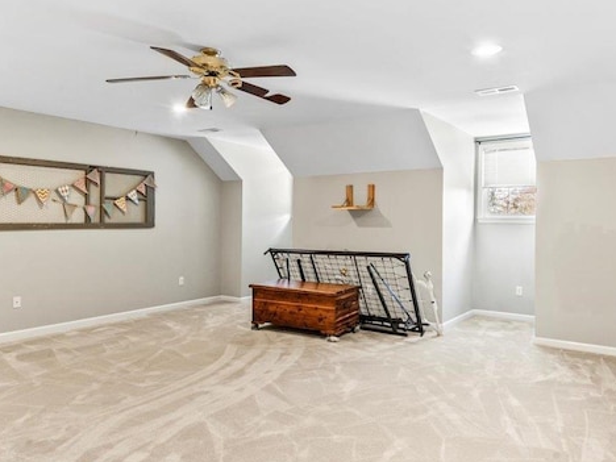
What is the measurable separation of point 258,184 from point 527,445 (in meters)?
6.08

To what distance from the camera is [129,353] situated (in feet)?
16.1

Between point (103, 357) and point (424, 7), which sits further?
point (103, 357)

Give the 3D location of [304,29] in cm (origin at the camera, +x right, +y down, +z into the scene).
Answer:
(-2, -131, 301)

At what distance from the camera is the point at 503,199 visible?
6368mm

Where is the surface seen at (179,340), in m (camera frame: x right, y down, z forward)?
(-1.43, 1.23, 5.43)

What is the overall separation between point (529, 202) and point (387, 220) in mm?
2012

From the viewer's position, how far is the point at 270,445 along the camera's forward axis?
286 cm

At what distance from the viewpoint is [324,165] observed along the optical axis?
6509 mm

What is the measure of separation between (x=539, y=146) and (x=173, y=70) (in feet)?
12.4

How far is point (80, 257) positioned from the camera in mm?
6201

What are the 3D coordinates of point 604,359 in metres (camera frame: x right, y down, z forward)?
(2.94, 1.28, 4.37)

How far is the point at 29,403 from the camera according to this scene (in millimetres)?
3638

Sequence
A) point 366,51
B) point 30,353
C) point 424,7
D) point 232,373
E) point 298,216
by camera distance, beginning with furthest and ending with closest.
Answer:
point 298,216
point 30,353
point 232,373
point 366,51
point 424,7

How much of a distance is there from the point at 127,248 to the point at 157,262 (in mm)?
535

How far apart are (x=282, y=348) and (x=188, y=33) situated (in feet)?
10.5

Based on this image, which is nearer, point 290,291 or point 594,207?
point 594,207

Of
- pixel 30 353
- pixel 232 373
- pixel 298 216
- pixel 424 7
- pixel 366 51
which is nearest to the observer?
pixel 424 7

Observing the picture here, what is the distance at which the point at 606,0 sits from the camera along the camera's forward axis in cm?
241

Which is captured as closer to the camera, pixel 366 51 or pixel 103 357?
pixel 366 51

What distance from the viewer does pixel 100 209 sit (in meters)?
6.39

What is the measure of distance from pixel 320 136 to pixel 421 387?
350 centimetres

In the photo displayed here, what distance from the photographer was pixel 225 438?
2971 mm
